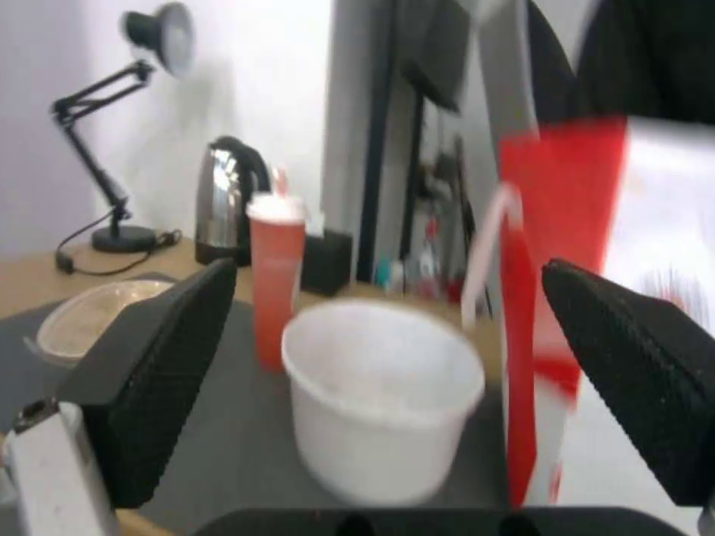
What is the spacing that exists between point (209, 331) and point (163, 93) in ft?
3.794

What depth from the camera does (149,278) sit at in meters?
0.782

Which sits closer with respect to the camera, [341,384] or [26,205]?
[341,384]

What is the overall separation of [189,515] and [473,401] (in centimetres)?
27.8

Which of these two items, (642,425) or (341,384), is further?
(341,384)

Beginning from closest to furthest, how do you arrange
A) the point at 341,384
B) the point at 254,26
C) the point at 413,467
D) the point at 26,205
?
1. the point at 413,467
2. the point at 341,384
3. the point at 254,26
4. the point at 26,205

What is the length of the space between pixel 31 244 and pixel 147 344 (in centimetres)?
142.1

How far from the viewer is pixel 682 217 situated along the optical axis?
248 millimetres

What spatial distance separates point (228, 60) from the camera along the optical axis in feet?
3.184

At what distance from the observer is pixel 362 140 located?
1.107 meters

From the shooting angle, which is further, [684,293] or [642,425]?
[684,293]

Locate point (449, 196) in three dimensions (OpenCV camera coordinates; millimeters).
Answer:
(603, -350, 2394)

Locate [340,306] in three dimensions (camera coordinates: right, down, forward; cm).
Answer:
(-2.5, 4.1, 52.3)

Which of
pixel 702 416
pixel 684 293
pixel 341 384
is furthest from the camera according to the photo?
pixel 341 384

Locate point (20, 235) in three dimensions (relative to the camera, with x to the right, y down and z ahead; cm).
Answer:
(-101.7, -7.4, 109.5)

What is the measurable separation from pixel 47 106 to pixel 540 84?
1.744 meters

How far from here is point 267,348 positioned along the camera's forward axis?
1.771 feet

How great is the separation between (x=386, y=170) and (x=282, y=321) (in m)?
0.745

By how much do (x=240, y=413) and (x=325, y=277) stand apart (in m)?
0.390

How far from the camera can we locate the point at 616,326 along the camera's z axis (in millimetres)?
87

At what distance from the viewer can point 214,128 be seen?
102.0 cm

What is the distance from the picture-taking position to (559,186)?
0.979 feet

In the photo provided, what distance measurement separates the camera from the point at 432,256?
141.1cm
